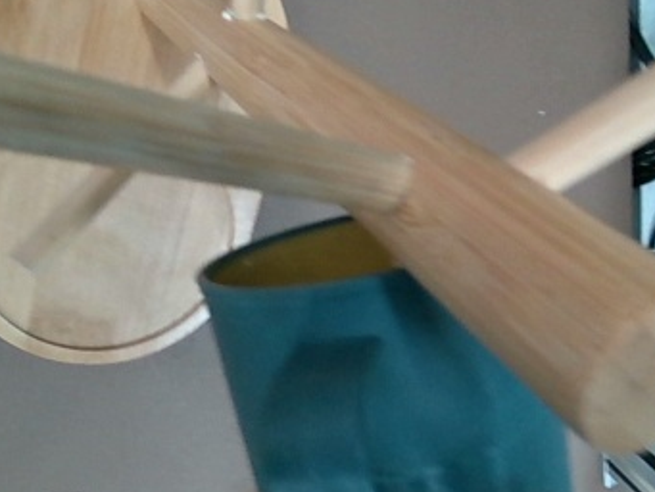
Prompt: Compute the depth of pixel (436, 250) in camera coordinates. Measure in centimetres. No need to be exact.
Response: 11 cm

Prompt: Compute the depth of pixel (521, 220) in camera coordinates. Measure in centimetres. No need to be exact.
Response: 10 cm

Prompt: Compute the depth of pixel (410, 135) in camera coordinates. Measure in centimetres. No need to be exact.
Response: 13 cm

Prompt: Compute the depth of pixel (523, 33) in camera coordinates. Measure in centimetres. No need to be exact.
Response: 41 cm

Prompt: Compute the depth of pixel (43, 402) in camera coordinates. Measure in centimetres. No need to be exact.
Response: 39 cm

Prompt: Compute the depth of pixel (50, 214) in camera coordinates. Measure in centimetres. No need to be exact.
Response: 33 cm

